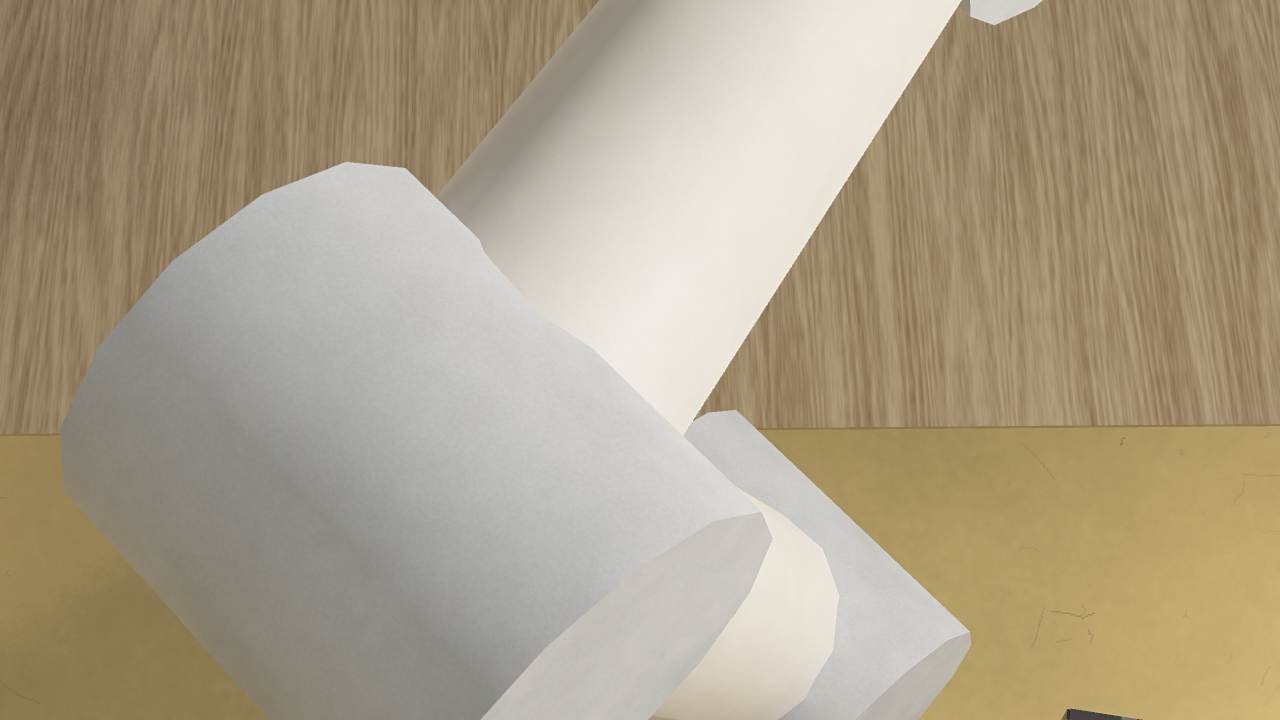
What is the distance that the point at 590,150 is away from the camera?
1.643 ft

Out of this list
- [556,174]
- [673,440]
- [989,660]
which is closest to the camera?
[673,440]

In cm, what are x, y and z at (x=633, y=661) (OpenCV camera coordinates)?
(-0.1, 6.1, 46.1)

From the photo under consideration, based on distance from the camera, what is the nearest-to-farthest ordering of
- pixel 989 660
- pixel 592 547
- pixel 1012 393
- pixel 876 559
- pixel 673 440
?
pixel 592 547, pixel 673 440, pixel 876 559, pixel 989 660, pixel 1012 393

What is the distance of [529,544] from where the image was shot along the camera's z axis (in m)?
0.420

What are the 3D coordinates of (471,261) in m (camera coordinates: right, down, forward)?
(-0.034, -0.020, 0.467)

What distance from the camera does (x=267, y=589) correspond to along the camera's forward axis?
0.434 meters

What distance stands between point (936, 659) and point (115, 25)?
1.271m

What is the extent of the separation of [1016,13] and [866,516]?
264 millimetres

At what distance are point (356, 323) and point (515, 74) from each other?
54.96 inches

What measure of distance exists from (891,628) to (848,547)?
32mm

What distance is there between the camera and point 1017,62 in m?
1.832

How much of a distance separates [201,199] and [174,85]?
4.32 inches

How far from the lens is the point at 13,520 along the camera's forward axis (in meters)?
0.896

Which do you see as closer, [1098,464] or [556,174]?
[556,174]

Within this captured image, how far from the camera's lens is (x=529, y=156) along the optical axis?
50.2cm

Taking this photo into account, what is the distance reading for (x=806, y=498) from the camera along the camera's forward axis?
74.7cm

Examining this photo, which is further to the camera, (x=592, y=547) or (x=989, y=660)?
(x=989, y=660)

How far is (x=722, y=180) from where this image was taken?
50.9 cm

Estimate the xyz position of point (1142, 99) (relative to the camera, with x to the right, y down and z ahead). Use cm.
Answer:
(40.0, -20.7, 181.7)

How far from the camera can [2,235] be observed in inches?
68.57

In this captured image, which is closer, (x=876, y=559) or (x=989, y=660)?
(x=876, y=559)

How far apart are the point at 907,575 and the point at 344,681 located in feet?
1.151
